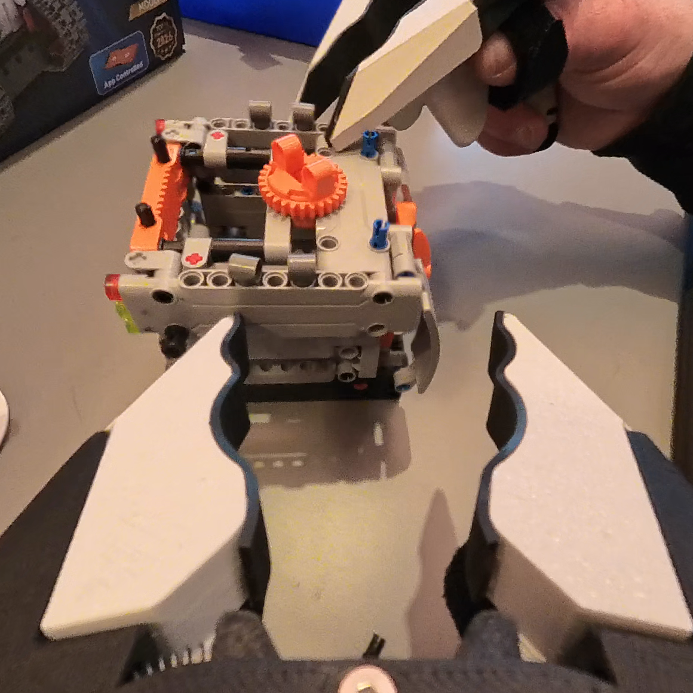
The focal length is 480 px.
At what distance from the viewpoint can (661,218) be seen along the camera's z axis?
0.330m

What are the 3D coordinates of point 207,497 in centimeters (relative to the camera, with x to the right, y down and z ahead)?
(-2.2, 2.4, 7.6)

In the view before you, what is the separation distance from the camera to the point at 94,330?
248 millimetres

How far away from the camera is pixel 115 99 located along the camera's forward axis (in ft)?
1.201

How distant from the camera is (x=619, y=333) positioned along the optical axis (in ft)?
0.876

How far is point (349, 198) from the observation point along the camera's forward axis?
0.162m

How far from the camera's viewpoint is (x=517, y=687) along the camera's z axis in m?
0.047

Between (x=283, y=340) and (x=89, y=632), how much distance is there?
104 mm

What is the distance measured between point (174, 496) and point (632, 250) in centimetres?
32.9

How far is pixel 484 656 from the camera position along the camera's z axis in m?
0.053

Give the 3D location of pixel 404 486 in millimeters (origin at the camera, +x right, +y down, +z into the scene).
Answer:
(26, 63, 209)

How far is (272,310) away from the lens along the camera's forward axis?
14.5cm

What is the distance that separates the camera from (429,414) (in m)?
0.230

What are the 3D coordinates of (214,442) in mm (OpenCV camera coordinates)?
(-23, 18, 87)
